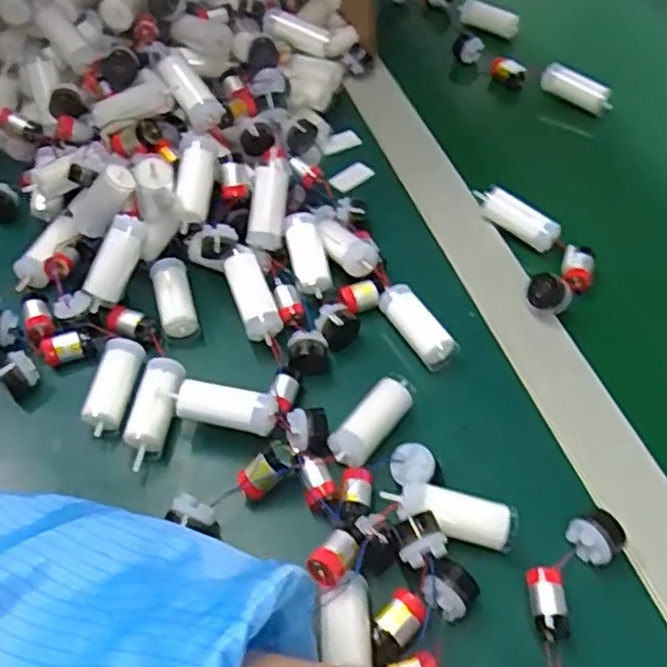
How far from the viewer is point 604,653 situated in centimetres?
30.7

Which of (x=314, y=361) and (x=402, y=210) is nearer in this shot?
(x=314, y=361)

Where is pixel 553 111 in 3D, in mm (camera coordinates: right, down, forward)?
(181, -183, 584)

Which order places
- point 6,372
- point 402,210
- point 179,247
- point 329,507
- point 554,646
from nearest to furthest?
point 554,646
point 329,507
point 6,372
point 179,247
point 402,210

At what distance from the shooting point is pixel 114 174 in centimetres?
40.1

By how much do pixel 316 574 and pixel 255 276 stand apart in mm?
170

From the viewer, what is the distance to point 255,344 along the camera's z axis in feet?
1.324

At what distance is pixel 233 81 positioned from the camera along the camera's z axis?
466mm

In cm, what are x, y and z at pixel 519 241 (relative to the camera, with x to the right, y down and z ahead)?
(12.2, -6.0, 46.3)

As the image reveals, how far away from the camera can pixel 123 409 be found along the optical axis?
37.3 cm

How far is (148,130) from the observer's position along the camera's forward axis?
1.407 ft

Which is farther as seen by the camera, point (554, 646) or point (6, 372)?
point (6, 372)

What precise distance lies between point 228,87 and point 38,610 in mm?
338

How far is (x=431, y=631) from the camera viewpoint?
12.04 inches

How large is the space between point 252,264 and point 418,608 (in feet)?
0.663

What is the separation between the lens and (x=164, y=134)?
1.475 ft

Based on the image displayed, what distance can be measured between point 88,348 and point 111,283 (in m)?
0.040

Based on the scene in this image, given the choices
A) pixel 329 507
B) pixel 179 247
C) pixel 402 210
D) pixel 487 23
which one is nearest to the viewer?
pixel 329 507

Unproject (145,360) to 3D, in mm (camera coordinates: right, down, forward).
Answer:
(-103, 15, 389)

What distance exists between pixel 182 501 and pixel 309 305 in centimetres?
14.1

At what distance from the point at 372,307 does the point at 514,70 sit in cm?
26.6

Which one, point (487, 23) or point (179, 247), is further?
point (487, 23)

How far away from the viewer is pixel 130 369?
1.261ft
